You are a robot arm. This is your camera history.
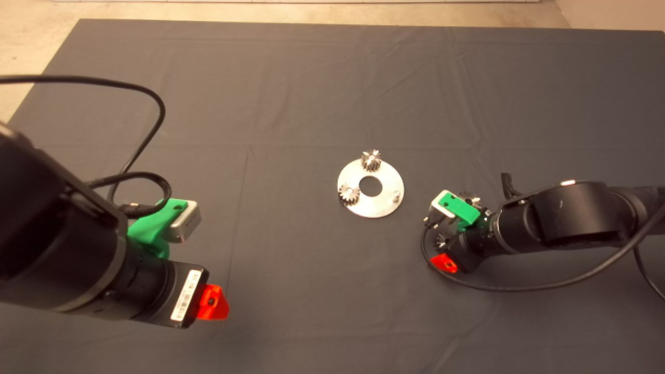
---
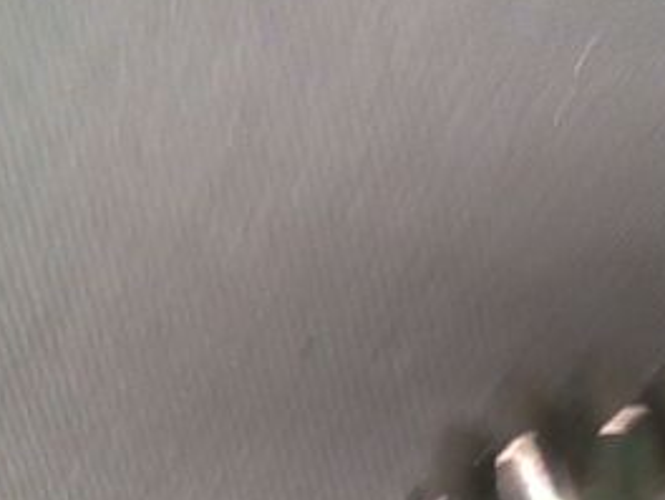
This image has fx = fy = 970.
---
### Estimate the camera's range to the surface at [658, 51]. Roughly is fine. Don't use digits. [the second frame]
Nine centimetres

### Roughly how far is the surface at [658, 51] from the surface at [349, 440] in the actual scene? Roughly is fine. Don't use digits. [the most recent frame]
Five centimetres

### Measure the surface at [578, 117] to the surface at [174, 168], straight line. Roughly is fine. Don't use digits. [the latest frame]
Four centimetres

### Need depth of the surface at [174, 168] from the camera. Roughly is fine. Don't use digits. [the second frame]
Ten centimetres

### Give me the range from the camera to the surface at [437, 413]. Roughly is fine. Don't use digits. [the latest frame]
Ten centimetres

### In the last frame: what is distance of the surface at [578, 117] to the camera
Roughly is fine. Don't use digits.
Nine centimetres

